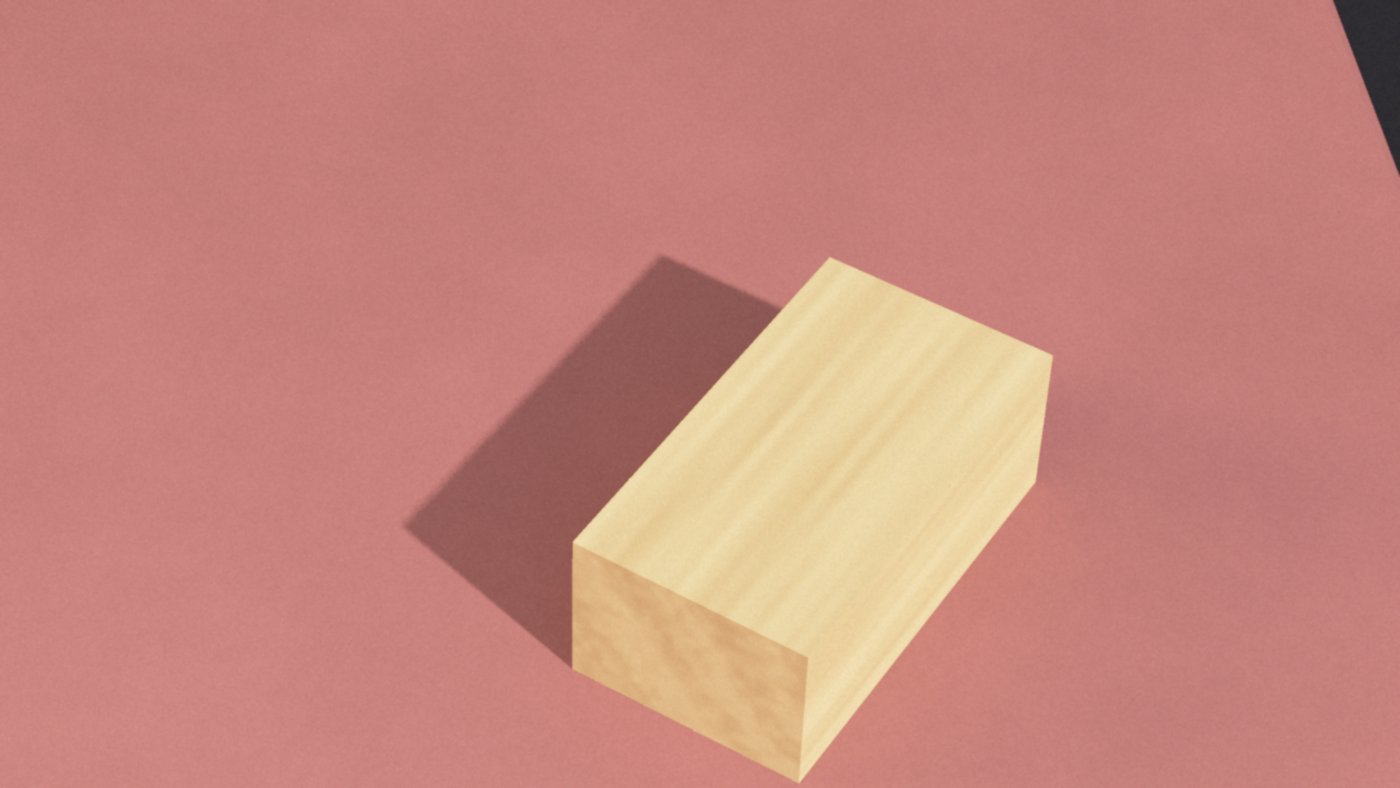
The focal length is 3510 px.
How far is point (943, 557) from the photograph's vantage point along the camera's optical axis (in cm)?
47.4

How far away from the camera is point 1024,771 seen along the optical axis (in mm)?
461

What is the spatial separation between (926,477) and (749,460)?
0.077 ft

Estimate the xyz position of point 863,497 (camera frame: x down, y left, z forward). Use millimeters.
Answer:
(14, -21, 461)

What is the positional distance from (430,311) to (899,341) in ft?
0.25

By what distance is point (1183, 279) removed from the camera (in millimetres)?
529

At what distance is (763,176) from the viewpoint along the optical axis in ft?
1.78

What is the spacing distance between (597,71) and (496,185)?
0.104 feet

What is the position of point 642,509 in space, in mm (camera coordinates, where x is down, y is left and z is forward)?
(15, 8, 458)

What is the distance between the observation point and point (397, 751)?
461 mm

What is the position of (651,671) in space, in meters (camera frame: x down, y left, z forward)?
(0.037, 0.006, 0.462)

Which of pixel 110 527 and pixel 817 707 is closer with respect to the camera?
pixel 817 707

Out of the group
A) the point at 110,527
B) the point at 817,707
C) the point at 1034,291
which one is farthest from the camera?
the point at 1034,291

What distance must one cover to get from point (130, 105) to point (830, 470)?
0.15 meters

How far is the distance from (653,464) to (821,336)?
3.4cm

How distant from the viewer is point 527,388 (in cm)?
50.9

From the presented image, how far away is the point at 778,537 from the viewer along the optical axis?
17.92 inches

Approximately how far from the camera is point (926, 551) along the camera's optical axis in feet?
1.53

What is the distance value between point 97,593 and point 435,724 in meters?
0.05

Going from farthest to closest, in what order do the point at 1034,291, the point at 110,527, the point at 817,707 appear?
the point at 1034,291, the point at 110,527, the point at 817,707

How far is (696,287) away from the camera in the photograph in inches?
20.67
